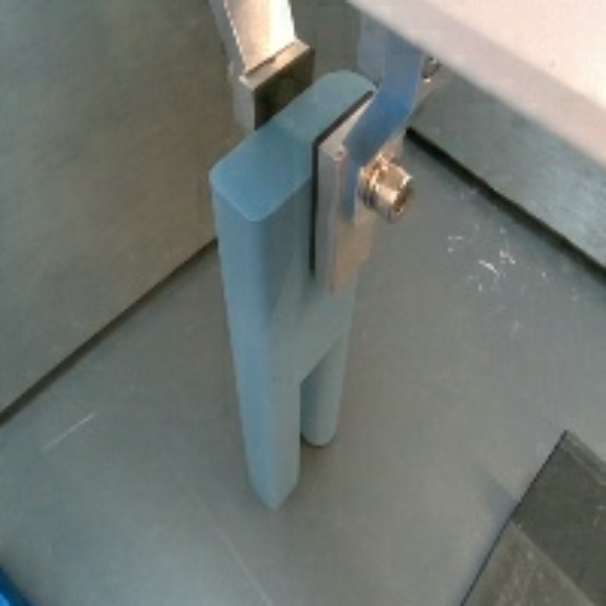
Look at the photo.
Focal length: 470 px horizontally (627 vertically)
excess range of the spot at pixel <189, 159> relative to the spot at pixel <28, 374> - 5 cm.
the spot at pixel <143, 183> depth estimate - 28 cm.
sensor-to-spot at pixel <568, 549> distance - 21 cm.
the spot at pixel <165, 125> distance from viewpoint - 28 cm.
the spot at pixel <189, 159>–the spot at pixel <143, 183> distance - 3 cm.
